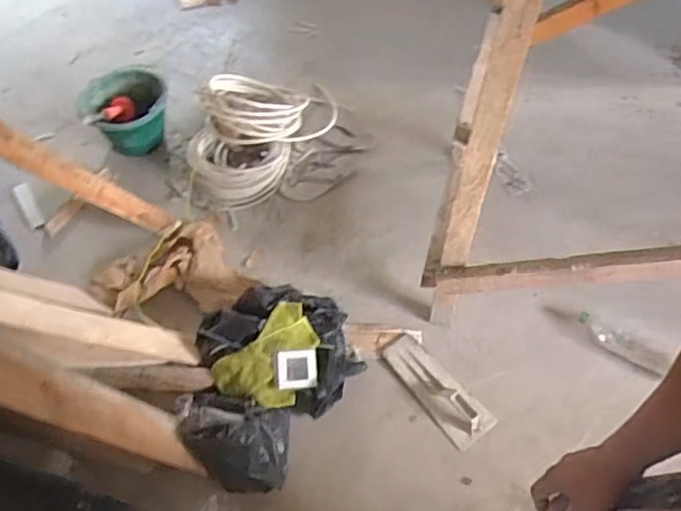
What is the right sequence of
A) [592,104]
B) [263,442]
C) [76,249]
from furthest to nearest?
[592,104] → [76,249] → [263,442]

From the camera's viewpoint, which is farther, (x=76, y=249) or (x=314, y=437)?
(x=76, y=249)

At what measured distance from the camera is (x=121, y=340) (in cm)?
138.0

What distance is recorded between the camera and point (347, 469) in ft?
4.48

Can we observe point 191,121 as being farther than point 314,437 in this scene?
Yes

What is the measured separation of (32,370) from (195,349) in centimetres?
53.7

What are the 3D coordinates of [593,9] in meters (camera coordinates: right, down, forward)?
(0.559, -0.544, 1.336)

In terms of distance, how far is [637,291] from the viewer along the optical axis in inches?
60.83

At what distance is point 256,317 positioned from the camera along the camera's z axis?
1432mm

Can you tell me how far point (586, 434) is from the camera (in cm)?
139.8

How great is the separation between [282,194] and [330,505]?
901 millimetres

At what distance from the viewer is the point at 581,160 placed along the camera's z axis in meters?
1.91

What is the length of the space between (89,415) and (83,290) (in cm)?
67.0

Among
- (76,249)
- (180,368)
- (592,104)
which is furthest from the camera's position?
(592,104)

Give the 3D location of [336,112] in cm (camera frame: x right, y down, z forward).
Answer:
(-1.4, -47.0, 198.9)

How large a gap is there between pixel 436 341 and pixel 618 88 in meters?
1.25

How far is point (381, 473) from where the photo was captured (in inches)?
53.69

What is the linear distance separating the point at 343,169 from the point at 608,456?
1431 mm

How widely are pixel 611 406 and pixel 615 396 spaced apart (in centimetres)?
3.3

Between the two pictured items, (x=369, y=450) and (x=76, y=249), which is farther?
(x=76, y=249)

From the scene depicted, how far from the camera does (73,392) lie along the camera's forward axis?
101.9 cm

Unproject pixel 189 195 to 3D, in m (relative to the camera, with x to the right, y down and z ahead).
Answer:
(-0.465, -0.184, 1.858)

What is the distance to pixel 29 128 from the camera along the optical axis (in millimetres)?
1894
